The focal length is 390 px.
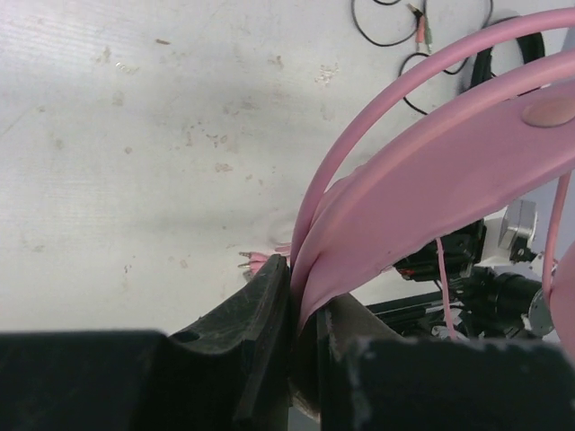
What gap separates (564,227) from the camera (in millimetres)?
742

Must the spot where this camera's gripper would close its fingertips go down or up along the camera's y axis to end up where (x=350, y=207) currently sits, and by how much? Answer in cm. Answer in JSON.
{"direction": "up", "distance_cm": 2.1}

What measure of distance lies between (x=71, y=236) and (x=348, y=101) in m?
0.355

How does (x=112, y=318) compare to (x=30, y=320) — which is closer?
(x=30, y=320)

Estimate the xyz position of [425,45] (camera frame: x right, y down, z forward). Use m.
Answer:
(0.194, -0.240, 0.534)

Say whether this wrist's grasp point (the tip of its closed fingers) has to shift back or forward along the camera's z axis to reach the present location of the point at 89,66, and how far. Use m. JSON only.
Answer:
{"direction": "forward", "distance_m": 0.213}

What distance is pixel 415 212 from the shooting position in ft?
0.287

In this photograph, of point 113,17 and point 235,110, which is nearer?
point 113,17

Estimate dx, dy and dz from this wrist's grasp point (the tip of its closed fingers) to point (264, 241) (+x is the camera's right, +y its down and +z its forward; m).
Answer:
(-0.035, 0.016, 0.364)

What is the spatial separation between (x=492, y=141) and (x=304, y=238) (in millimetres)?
57

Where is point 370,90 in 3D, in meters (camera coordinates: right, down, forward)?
(0.112, -0.168, 0.515)

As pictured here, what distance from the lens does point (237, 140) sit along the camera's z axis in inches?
17.75

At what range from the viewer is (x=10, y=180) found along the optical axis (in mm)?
363

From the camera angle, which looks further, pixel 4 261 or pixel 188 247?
pixel 188 247

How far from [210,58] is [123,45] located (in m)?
0.082

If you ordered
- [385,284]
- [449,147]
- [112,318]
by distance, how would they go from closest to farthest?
1. [449,147]
2. [112,318]
3. [385,284]

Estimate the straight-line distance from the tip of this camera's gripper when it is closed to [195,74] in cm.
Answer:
32.1

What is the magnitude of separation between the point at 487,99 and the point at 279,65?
39.2cm

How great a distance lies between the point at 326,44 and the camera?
0.465m

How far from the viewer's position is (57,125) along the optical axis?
0.366 meters

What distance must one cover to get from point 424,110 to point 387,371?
603 millimetres

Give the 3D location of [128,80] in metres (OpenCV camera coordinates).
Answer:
(-0.150, -0.128, 0.381)

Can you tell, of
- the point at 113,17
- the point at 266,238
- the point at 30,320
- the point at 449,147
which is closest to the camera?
the point at 449,147

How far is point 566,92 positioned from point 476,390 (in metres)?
0.077

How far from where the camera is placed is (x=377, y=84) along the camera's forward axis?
0.518 meters

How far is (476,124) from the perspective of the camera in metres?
0.086

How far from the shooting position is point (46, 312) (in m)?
0.413
